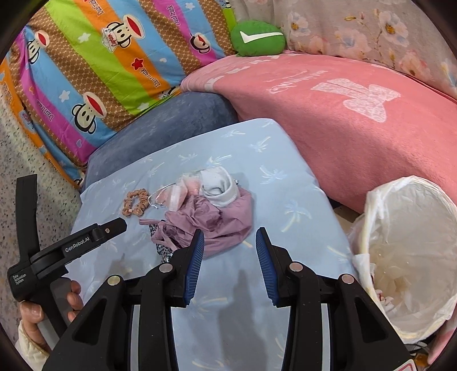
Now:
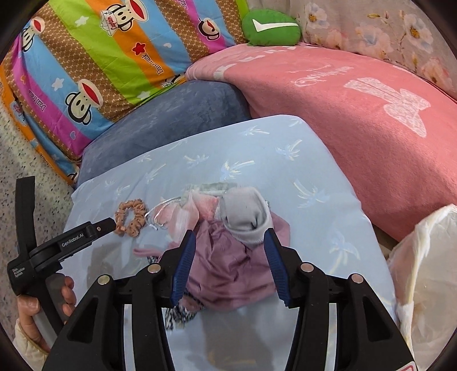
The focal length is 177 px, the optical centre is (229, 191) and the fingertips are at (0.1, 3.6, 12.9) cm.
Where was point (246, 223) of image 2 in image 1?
[215, 188]
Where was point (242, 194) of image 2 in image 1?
[213, 170]
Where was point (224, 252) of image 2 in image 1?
[204, 213]
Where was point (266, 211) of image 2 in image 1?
[230, 181]
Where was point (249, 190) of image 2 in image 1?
[218, 168]
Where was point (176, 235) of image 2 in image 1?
[171, 205]
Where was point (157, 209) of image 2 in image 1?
[157, 192]
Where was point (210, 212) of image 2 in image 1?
[196, 190]
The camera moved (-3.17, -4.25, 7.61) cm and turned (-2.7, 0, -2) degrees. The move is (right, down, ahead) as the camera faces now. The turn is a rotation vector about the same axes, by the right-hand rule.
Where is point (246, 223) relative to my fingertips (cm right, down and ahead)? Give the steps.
Match in image 1: (215, 188)
Lens distortion: small
Without the rotation = (215, 188) rotated by (2.7, 0, 2) degrees = (215, 179)
Disparity in y = 179 - 223 = -44 px
Pixels from centre = 179 - 191 = -12 px
Depth = (focal length * move down - pixels from centre * move ahead) / disparity = (177 * (-4.25) - (-12) * 7.61) / (-44) = (-752.25 - (-91.32)) / (-44) = -660.93 / (-44) = 15.0 cm
Right of the camera = (x - centre x) * depth / focal length = (246 - 229) * 15.0 / 177 = 1.4 cm
Down from the camera = (y - centre y) * depth / focal length = (223 - 191) * 15.0 / 177 = 2.7 cm
From the fingertips = (right, down, depth) - fingertips = (1.4, 2.7, 15.0) - (0.1, 3.6, 12.9) = (1.3, -0.9, 2.1) cm
Between the fingers? no
